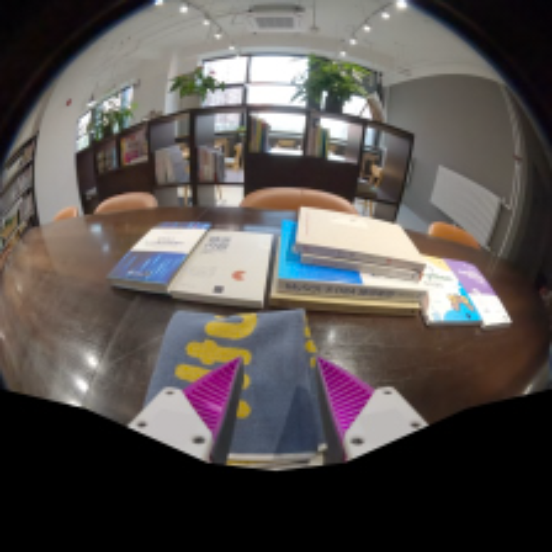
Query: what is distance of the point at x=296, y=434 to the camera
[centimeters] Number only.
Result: 15
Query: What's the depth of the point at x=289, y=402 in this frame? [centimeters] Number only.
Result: 17
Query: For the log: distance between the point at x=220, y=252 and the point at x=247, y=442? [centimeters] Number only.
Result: 33
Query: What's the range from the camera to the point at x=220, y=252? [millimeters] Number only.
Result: 399
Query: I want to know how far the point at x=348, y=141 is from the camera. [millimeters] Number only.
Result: 1347
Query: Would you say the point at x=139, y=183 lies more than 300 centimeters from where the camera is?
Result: no
